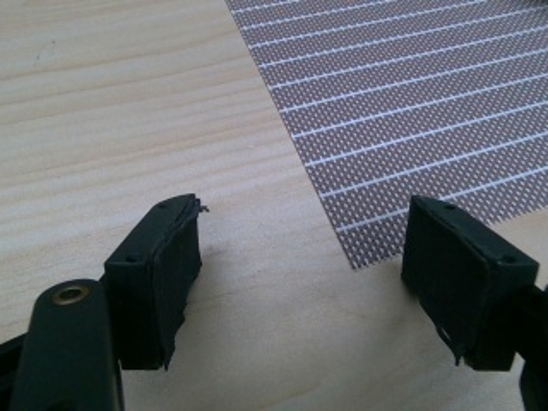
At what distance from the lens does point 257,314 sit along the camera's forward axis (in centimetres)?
9.9

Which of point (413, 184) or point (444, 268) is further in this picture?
point (413, 184)

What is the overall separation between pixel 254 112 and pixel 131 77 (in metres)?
0.052

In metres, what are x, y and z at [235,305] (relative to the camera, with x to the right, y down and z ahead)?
(-0.010, 0.027, 0.100)

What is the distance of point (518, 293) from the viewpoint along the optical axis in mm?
64

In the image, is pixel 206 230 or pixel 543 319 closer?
pixel 543 319

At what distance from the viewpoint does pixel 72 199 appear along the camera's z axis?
117mm

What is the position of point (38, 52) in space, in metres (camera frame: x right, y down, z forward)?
(-0.098, -0.064, 0.153)

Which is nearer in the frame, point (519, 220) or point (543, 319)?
point (543, 319)

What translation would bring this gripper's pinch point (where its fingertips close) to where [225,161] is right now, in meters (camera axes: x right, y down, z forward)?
(-0.025, -0.022, 0.011)

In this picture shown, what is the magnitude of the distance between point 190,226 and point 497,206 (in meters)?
0.094

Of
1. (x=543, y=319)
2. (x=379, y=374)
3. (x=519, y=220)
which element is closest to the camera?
(x=543, y=319)

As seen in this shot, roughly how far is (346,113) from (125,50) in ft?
0.312

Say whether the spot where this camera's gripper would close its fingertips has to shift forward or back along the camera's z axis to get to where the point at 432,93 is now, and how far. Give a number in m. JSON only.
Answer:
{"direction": "forward", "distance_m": 0.027}

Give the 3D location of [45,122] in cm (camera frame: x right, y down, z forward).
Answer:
(-8.3, -3.0, 13.3)

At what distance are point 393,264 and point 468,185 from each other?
3.9 cm

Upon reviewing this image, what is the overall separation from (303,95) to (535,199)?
0.279ft

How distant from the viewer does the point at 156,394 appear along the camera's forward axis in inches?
3.52

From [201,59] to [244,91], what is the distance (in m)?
0.026

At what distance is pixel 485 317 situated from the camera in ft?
0.216

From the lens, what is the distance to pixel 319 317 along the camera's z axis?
9.9 centimetres

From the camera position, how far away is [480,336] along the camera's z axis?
6.7 cm

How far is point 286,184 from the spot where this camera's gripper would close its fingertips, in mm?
17

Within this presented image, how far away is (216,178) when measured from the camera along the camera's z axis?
12.1cm

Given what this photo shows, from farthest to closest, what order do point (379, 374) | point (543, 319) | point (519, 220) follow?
point (519, 220) → point (379, 374) → point (543, 319)

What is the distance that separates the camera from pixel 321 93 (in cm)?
14.1

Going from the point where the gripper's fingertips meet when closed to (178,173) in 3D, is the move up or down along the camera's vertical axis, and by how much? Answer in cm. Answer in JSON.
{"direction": "up", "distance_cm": 1.8}
